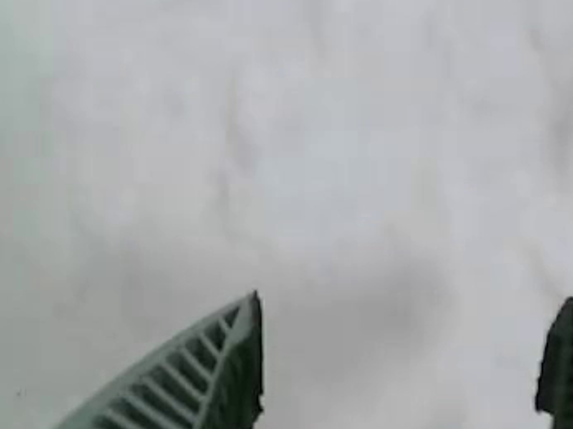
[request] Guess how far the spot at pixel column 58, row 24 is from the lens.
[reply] The depth is 176 mm.
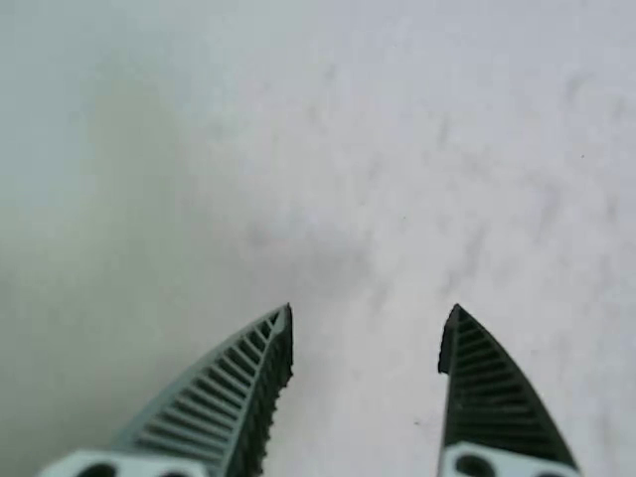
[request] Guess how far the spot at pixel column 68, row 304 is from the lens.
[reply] The depth is 181 mm.
